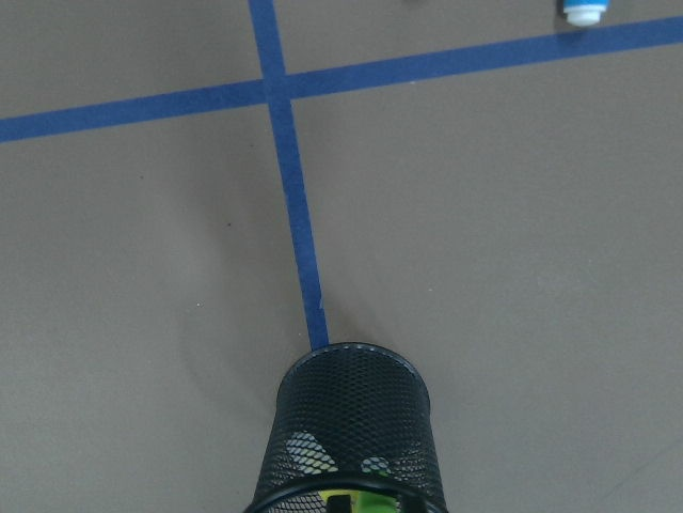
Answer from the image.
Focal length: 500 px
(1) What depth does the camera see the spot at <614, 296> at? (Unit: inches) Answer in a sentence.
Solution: The depth at the spot at <614, 296> is 9.4 inches.
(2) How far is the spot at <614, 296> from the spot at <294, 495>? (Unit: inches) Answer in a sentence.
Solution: Taking depth into account, the spot at <614, 296> and the spot at <294, 495> are 6.8 inches apart.
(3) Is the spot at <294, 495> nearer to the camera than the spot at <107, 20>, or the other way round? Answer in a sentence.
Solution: Measured from the camera, the closer of the spot at <107, 20> and the spot at <294, 495> is the spot at <294, 495>.
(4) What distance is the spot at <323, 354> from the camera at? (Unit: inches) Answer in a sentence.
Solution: In this image, the depth of the spot at <323, 354> is roughly 9.9 inches.
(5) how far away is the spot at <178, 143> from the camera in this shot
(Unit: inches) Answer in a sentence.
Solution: From where the picture was taken, the spot at <178, 143> is about 8.8 inches away.
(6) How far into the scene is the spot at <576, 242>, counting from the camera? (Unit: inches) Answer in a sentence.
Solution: From the lens, the spot at <576, 242> is about 9.0 inches away.
